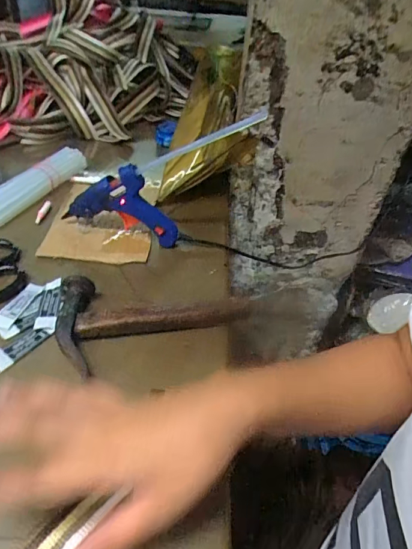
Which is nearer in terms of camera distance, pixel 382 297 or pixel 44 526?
pixel 44 526

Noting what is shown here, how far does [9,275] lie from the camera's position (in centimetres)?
43.8

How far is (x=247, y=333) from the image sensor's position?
0.732 m

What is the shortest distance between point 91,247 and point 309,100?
307mm

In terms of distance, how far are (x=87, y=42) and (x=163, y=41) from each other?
303 mm

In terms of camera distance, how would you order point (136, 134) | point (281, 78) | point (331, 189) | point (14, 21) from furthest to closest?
point (14, 21)
point (136, 134)
point (331, 189)
point (281, 78)

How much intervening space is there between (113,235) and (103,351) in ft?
0.513

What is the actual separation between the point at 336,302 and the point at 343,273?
74 millimetres

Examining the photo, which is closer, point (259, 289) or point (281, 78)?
point (281, 78)

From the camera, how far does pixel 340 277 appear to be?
24.87 inches

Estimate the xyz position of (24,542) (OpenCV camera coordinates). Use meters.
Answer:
(-0.115, 0.169, 0.255)

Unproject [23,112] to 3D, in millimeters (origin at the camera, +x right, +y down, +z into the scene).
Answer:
(-341, -302, 750)

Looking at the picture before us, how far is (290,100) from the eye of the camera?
0.464m

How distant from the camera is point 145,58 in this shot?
2.857 ft

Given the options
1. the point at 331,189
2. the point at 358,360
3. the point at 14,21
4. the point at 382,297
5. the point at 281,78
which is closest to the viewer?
the point at 358,360

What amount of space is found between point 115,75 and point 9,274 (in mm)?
526

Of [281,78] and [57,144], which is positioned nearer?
[281,78]

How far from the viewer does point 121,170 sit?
0.449 metres

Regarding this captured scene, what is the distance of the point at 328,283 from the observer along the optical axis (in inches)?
25.40

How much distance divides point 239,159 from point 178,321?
0.286m

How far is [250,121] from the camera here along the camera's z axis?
1.293 ft

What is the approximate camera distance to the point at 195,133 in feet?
2.031

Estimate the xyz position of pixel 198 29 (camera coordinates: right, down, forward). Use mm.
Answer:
(-28, -897, 1473)
